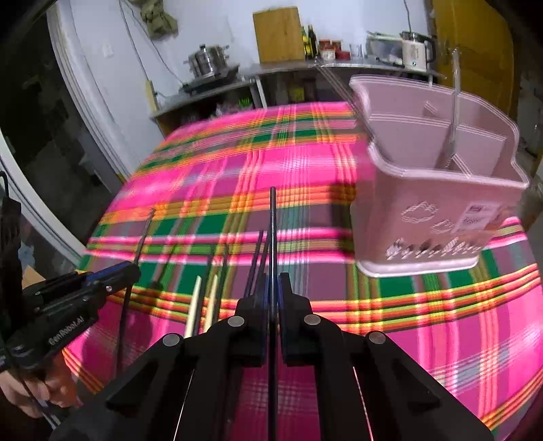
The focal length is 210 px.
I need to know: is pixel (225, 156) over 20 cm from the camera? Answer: yes
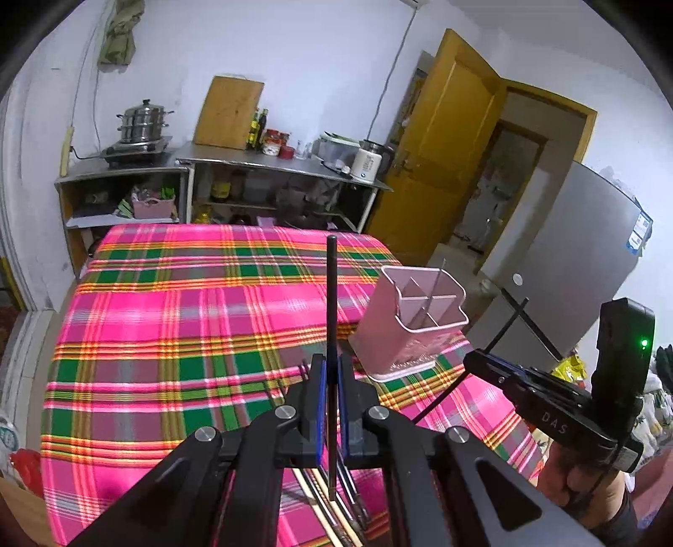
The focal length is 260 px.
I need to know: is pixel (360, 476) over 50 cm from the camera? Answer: no
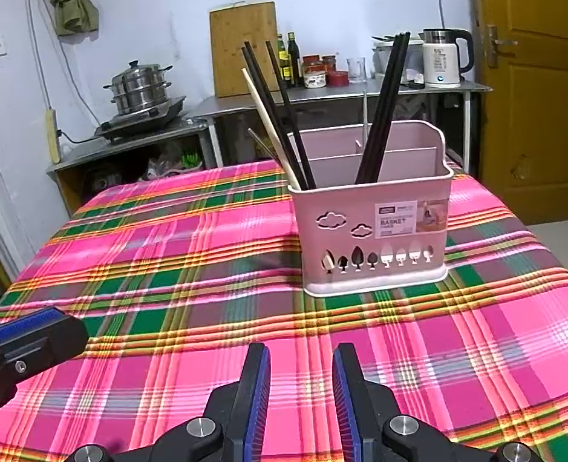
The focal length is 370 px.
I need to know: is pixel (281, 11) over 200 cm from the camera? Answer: no
